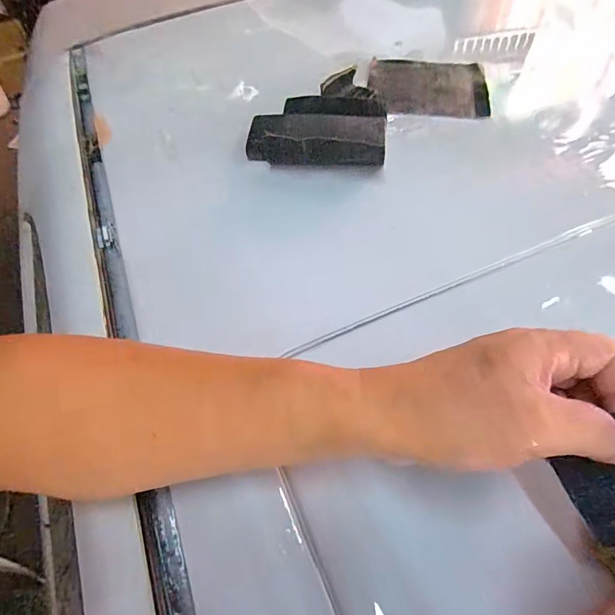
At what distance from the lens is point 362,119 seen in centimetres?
43.1

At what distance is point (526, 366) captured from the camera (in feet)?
0.626

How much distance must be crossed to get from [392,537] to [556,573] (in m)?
0.090

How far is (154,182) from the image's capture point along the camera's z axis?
0.449 m

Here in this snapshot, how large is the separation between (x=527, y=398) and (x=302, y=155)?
303 millimetres

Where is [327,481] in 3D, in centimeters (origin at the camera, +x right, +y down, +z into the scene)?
(1.3, 11.4, 26.8)

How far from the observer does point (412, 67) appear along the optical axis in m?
0.504

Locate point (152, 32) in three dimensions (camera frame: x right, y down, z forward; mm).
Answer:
(-244, -432, 643)

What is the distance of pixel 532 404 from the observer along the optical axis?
18.1 cm

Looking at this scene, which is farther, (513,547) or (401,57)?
(401,57)

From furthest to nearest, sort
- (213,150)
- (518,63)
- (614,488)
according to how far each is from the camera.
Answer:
1. (518,63)
2. (213,150)
3. (614,488)

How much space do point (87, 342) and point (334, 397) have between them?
0.158 meters

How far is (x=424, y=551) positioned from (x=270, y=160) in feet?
1.148

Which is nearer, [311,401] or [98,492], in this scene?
[311,401]

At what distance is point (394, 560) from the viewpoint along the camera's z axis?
0.247 m

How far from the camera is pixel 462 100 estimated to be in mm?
466

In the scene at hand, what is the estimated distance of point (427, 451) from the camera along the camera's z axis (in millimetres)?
184

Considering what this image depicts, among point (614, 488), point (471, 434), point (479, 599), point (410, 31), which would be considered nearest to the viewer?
point (471, 434)

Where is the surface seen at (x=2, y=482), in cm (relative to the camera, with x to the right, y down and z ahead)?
(-18.0, 10.3, 24.2)

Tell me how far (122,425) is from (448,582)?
0.205m

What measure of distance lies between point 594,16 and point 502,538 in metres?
0.714

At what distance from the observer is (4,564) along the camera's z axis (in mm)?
763

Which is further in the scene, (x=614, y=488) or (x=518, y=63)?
(x=518, y=63)
